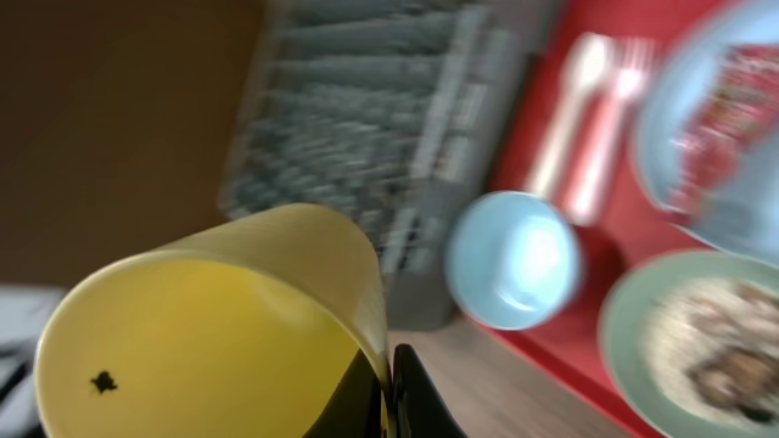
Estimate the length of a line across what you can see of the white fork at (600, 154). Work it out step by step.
Physical size ≈ 16.1 cm
Edges: (575, 224), (642, 39)
Size in the image = √((642 − 575)² + (224 − 39)²) = 197 px
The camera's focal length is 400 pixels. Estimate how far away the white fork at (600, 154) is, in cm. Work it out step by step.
Depth = focal length × physical size ÷ size in the image = 400 × 16.1 ÷ 197 = 32.7 cm
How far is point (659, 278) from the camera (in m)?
0.27
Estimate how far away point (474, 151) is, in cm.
38.6
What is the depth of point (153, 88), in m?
0.73
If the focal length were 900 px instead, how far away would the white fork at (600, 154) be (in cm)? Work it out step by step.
Depth = focal length × physical size ÷ size in the image = 900 × 16.1 ÷ 197 = 73.6 cm
